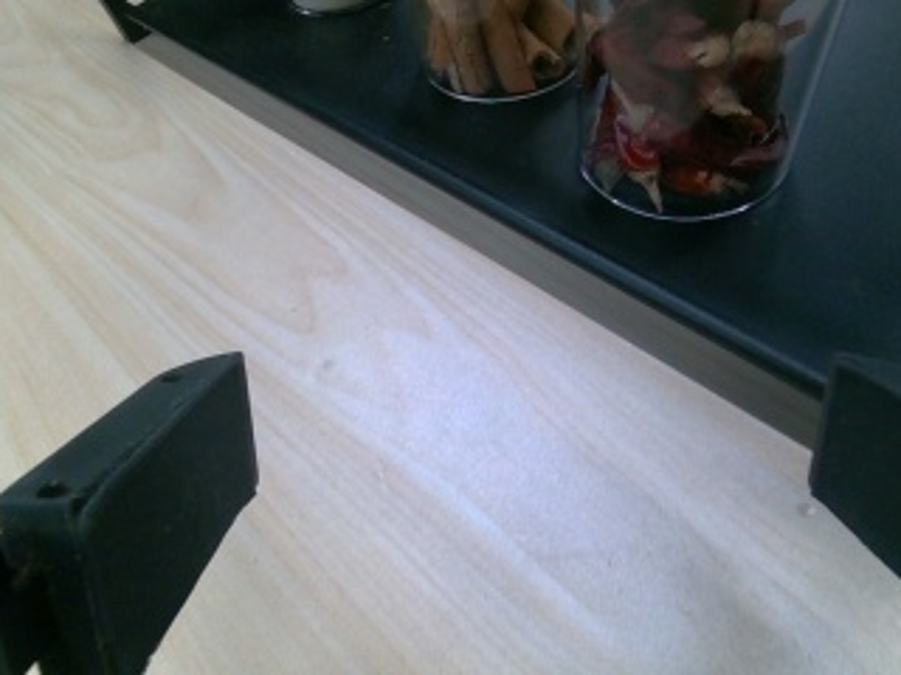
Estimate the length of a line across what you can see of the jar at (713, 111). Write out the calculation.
True size ~ 5.9 cm
Opposite edges: (581, 111), (806, 111)
Size in pixels = 806 - 581 = 225 px
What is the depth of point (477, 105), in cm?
22.2
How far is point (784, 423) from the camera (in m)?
0.150
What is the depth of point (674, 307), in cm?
15.8
